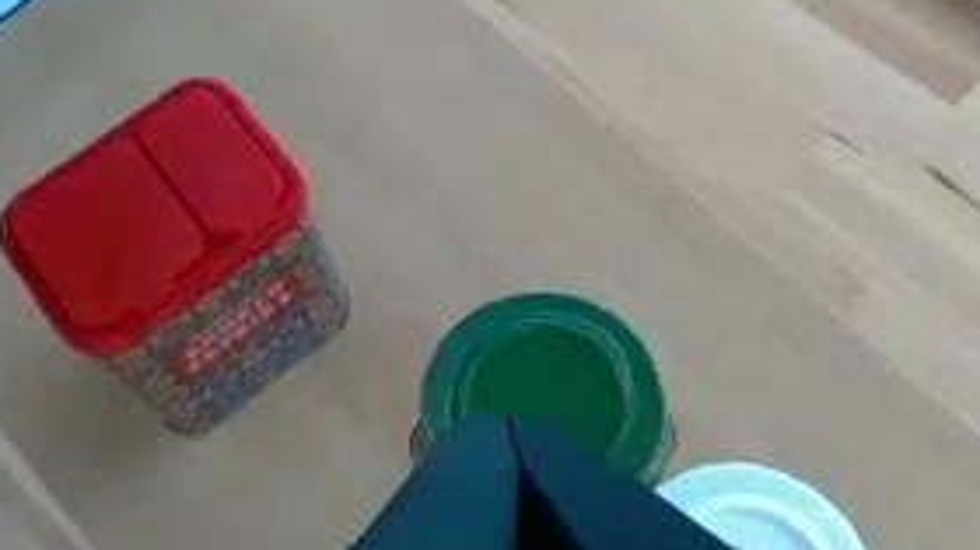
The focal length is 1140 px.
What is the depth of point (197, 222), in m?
0.26
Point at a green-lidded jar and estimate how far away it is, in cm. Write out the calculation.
Pixel: (540, 359)
Endpoints: (428, 369), (664, 395)
Apparent span = sqrt((664 - 428)**2 + (395 - 369)**2) = 237 px
True span ~ 4.4 cm
Depth = focal length * true span / apparent span = 1140 * 4.4 / 237 = 21.2 cm
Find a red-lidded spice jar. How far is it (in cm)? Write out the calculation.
Pixel: (159, 239)
Endpoints: (68, 342), (301, 179)
Apparent span = sqrt((301 - 68)**2 + (342 - 179)**2) = 284 px
True span ~ 6.4 cm
Depth = focal length * true span / apparent span = 1140 * 6.4 / 284 = 25.7 cm
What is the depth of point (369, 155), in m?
0.35
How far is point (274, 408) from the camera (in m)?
0.33
